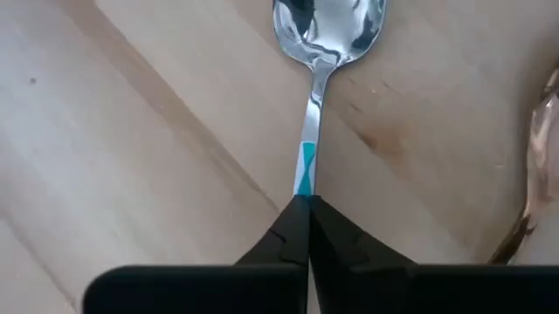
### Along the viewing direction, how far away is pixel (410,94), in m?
0.104 m

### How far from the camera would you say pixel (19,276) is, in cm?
16.6 cm

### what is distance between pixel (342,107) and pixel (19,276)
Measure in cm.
20.8 cm

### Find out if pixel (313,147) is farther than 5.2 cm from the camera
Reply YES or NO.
YES

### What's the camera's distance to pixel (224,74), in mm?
119 mm

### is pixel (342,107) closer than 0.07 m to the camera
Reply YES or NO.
NO

